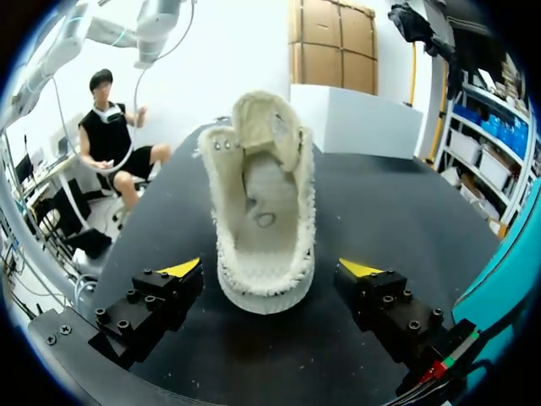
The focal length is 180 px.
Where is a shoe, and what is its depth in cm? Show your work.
Location: (262, 266)
Edge pixels: (213, 210), (314, 195)
Apparent size = sqrt((314 - 213)^2 + (210 - 195)^2) = 102 px
Real size ≈ 7.6 cm
Depth = focal length * real size / apparent size = 180 * 7.6 / 102 = 13.4 cm
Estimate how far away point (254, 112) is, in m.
0.164
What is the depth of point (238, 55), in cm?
108.6
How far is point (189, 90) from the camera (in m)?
1.219
